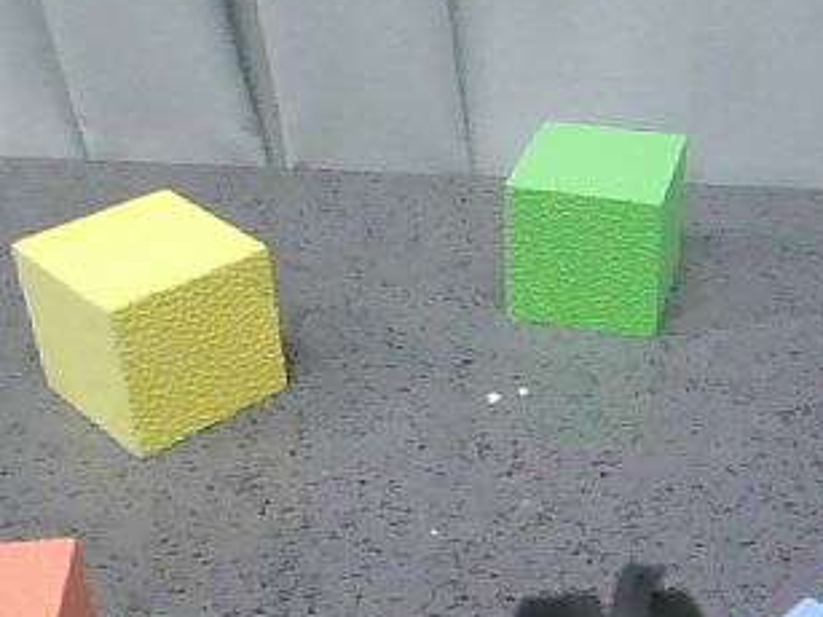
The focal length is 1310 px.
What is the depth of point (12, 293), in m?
0.534
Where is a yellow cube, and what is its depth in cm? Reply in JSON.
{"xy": [151, 293], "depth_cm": 42.5}
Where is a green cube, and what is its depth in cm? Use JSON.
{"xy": [596, 191], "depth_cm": 49.1}
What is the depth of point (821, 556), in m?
0.418
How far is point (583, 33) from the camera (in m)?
0.603
